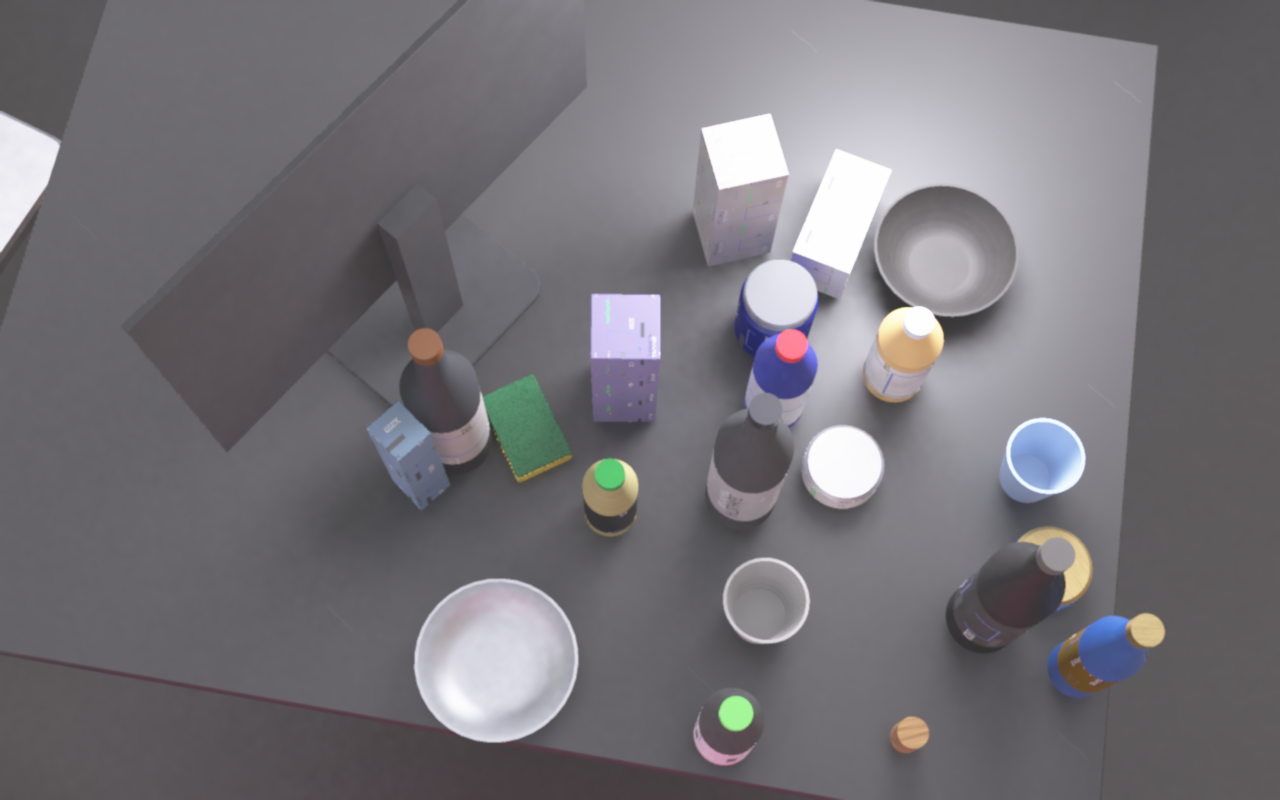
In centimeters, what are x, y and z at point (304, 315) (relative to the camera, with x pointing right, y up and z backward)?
(-31.7, 8.0, -147.7)

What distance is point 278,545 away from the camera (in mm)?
1656

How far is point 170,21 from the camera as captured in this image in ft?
6.08

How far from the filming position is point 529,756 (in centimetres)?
247.5

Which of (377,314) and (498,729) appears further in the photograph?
(377,314)

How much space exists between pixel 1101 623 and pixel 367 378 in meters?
0.80

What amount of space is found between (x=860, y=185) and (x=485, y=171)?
0.41 m

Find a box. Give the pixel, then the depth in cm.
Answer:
(738, 189), 158.8 cm

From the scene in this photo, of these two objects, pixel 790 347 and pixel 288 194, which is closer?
pixel 288 194

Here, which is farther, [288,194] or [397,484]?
[397,484]

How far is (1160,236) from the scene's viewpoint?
2775 millimetres

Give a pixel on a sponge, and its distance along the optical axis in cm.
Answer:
(526, 428), 167.4 cm

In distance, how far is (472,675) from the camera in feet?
5.29

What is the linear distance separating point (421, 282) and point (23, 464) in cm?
48.8

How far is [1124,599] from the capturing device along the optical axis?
8.426 feet

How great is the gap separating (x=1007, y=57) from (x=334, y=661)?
1038mm

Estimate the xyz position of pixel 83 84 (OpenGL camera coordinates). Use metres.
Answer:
(-0.649, 0.368, -1.825)

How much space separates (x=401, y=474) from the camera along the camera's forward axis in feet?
5.10

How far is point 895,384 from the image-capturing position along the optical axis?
1.66 meters
